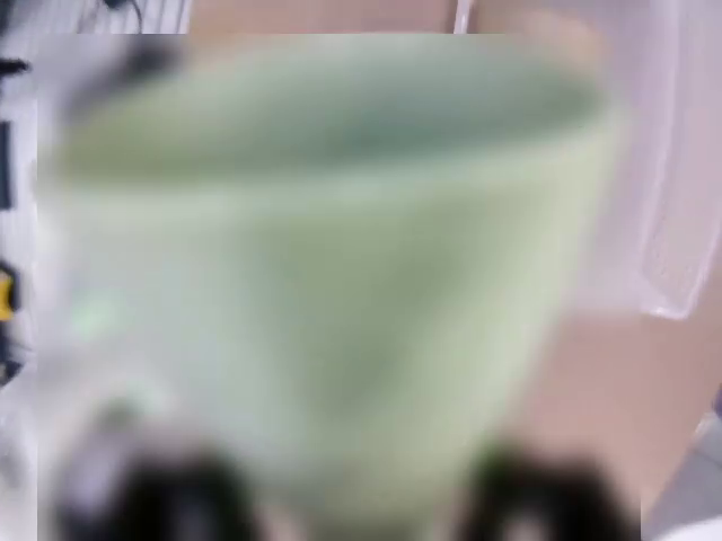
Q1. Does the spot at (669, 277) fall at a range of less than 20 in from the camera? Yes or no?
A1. Yes.

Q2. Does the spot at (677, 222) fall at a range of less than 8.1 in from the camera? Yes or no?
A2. No.

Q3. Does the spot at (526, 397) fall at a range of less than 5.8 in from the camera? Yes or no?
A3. No.

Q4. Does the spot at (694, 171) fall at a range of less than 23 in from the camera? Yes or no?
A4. Yes.

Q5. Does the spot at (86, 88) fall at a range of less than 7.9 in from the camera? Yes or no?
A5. No.

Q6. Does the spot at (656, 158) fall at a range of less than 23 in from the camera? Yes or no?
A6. Yes.

